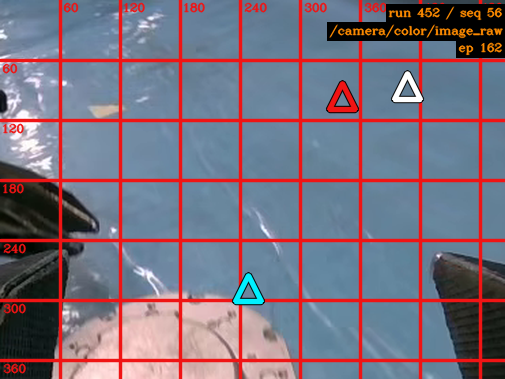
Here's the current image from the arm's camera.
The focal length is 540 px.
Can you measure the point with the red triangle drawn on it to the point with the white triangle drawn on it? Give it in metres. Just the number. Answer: 0.042
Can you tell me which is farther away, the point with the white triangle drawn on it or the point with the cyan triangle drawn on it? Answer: point with the white triangle drawn on it
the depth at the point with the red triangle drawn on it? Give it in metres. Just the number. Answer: 0.377
